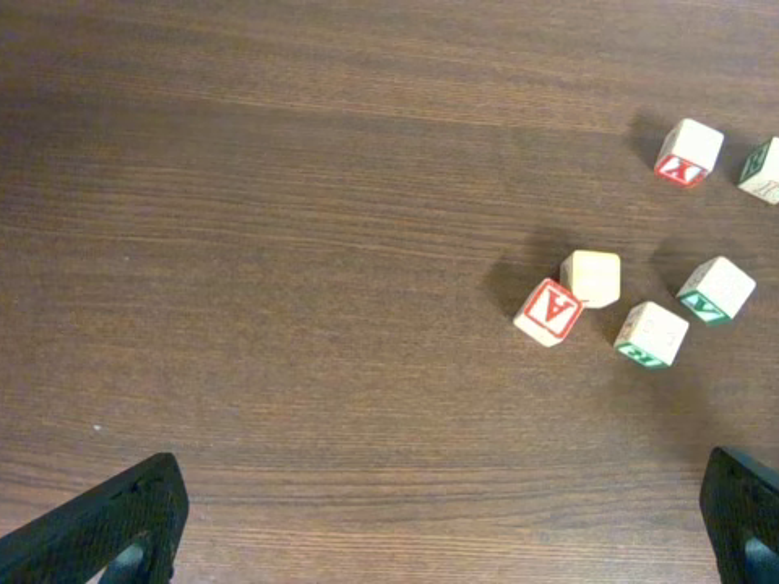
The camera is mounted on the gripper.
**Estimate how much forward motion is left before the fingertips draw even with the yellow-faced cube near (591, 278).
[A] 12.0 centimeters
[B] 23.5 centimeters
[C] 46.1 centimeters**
[B]

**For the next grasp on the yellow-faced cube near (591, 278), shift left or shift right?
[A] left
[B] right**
[B]

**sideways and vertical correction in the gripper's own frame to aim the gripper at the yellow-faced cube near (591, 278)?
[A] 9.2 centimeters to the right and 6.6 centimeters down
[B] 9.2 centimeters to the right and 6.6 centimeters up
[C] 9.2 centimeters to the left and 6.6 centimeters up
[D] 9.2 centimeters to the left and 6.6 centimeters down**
[A]

